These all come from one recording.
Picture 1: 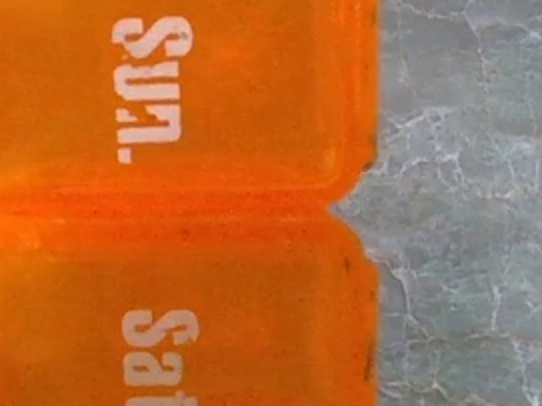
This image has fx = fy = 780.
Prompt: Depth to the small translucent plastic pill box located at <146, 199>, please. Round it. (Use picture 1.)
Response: About 0.07 m

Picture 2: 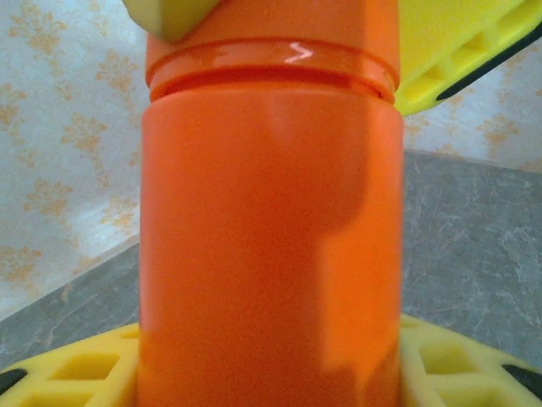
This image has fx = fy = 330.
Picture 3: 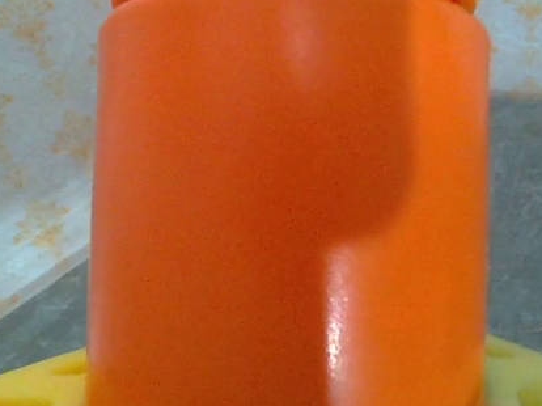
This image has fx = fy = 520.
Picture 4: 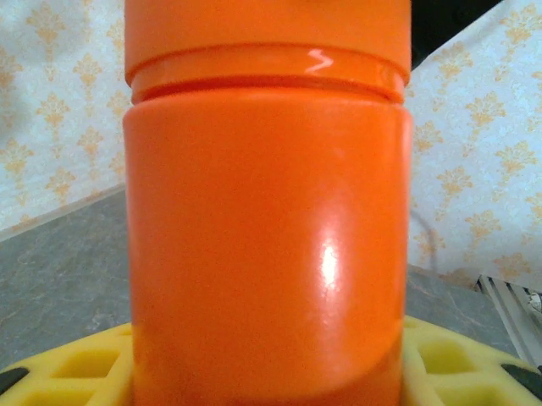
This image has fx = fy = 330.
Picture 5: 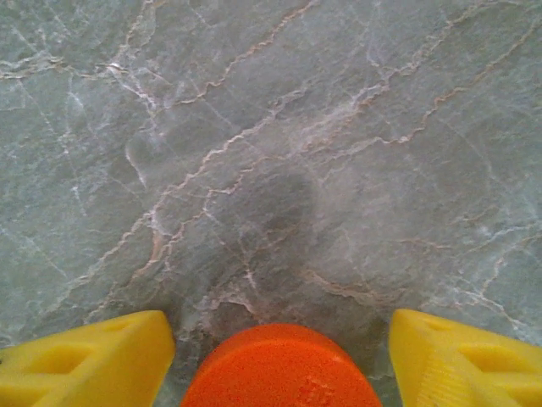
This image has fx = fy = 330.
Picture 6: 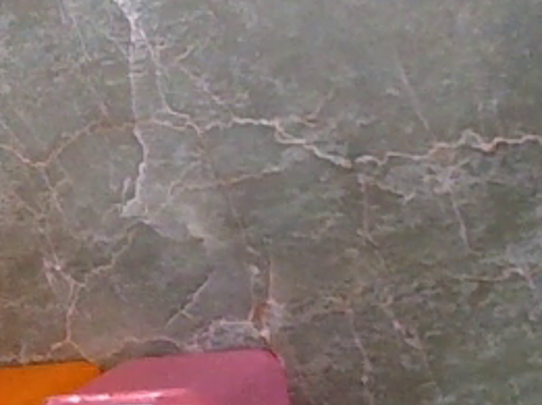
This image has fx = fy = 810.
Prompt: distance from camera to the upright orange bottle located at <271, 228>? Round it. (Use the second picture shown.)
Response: About 0.05 m

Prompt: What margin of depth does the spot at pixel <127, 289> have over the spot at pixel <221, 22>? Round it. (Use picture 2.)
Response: About 0.35 m

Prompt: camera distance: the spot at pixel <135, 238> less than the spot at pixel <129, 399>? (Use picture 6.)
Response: Nope

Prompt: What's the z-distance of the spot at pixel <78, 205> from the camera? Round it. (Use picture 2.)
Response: About 0.46 m

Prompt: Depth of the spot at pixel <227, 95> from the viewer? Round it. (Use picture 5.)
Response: About 0.10 m

